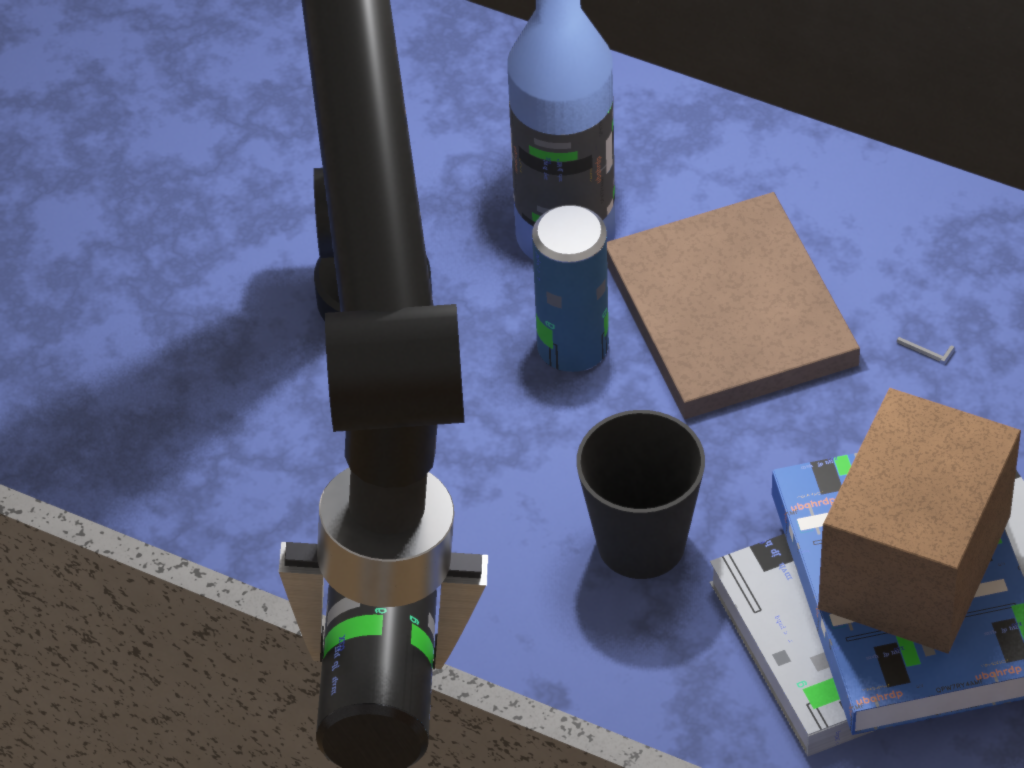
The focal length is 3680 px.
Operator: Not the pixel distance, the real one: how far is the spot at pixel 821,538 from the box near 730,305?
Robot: My estimate is 0.25 metres.
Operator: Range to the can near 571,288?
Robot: About 2.63 metres from the camera.
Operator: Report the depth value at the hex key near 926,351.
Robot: 2.71 metres.
